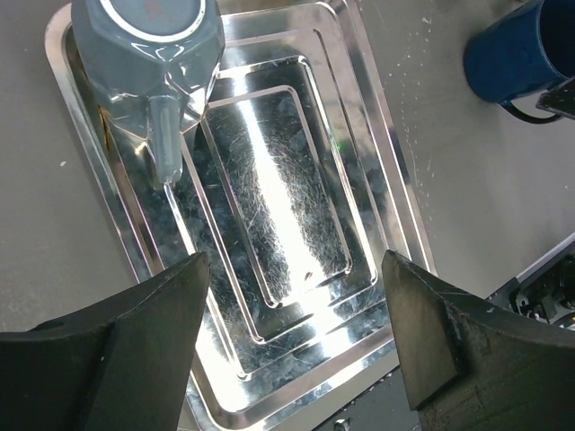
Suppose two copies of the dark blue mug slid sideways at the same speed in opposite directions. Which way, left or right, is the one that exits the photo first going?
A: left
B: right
B: right
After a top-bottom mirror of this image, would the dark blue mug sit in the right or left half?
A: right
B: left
A: right
